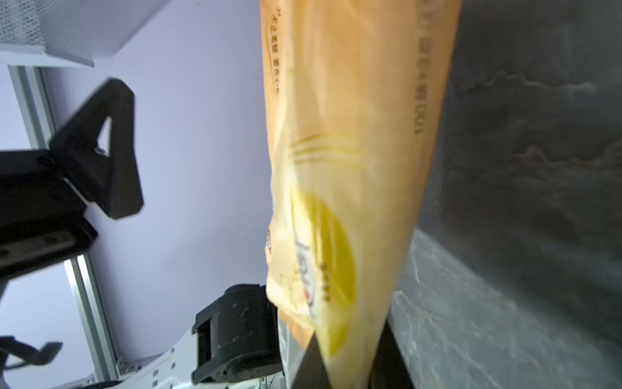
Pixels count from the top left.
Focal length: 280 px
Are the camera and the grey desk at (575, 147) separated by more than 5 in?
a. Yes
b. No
b

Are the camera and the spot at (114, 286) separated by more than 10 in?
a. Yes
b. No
a

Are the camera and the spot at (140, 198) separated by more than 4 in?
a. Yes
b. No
a

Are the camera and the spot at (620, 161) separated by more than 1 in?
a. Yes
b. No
a

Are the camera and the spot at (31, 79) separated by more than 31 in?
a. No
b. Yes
a

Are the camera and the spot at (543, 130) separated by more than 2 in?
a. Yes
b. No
a

